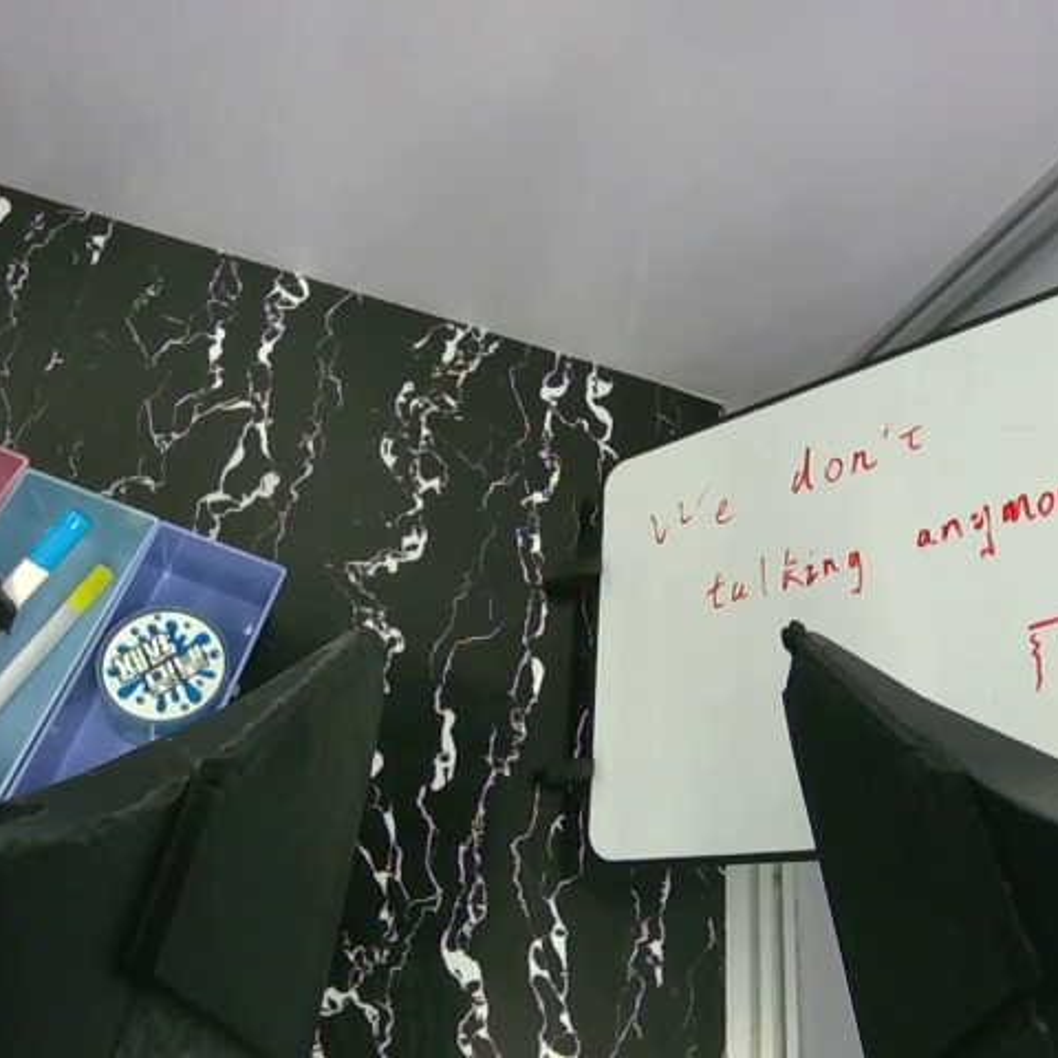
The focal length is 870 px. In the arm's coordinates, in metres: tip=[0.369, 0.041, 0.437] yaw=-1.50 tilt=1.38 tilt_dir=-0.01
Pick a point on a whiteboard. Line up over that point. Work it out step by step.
Whiteboard: at (1026, 512)
Spot straight below the gripper: (326, 896)
Offset right in the picture: about 0.304 m
Offset up in the picture: about 0.168 m
Picture right, in the arm's axes = (cos(yaw), sin(yaw)) = (cos(-1.50), sin(-1.50)) = (0.071, -0.997)
Picture up, in the arm's axes = (-sin(yaw), cos(yaw)) = (0.997, 0.071)
Move = offset right * picture right + offset up * picture up = 0.304 * (0.071, -0.997) + 0.168 * (0.997, 0.071) = (0.189, -0.291) m
Goal = tip + move = (0.369, 0.041) + (0.189, -0.291) = (0.558, -0.250) m
Length of the move = sqrt(0.189^2 + (-0.291)^2) = 0.347 m
Lined up already (within 0.02 m)? 0.347 >= 0.02, so no
